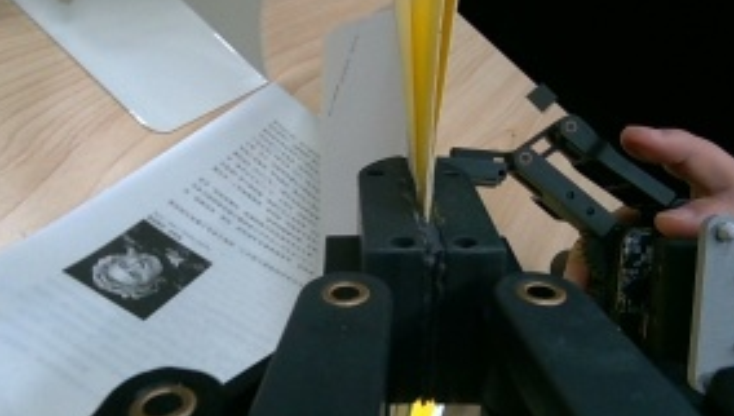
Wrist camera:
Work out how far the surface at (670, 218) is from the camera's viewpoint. The depth is 207mm.
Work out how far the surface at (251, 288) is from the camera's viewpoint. The depth is 239mm.
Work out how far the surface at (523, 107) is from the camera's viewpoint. The depth is 464mm.
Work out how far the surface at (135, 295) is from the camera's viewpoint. The depth is 211mm.
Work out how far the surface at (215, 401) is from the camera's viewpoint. The depth is 60mm.
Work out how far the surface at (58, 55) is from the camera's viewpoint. The depth is 257mm.
